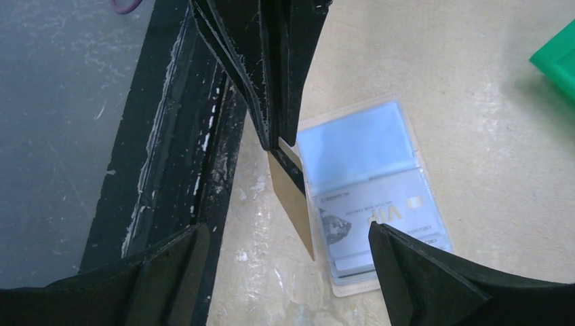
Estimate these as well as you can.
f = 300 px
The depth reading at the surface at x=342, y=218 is 0.245 metres.
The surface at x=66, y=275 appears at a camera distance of 0.303 metres.
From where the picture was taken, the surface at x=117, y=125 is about 0.328 metres away.
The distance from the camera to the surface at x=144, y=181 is 0.307 metres.
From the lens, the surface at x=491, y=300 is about 0.058 metres away.
